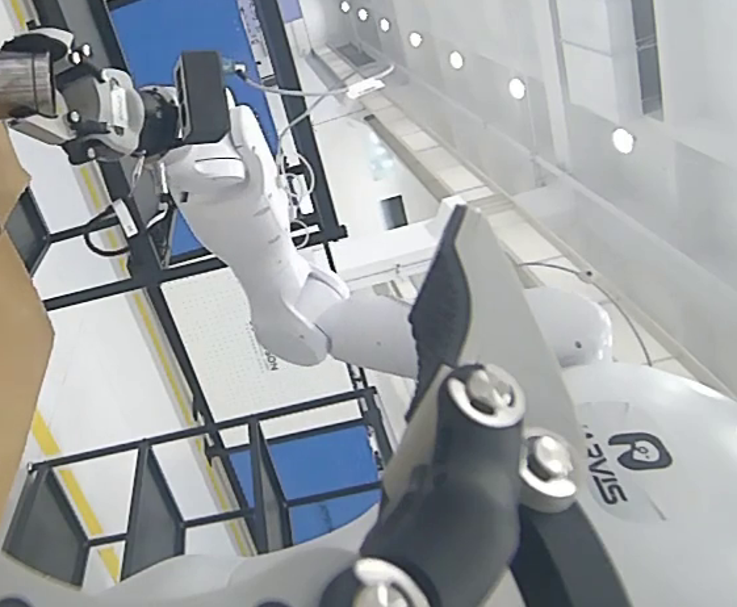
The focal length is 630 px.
Depth reading at the point at <469, 167>?
Its depth is about 6.68 meters.
closer one? the point at <220, 61> / the point at <503, 276>
The point at <503, 276> is in front.
i need the depth for the point at <608, 216>
Estimated at 5.88 meters.
How much distance separates the camera from the point at <540, 221>?
6.31 meters or so.
How far off is the point at <608, 216> from the point at <675, 155>?
Looks like 0.70 meters.
Depth reading at the point at <675, 155>?
About 5.38 meters.
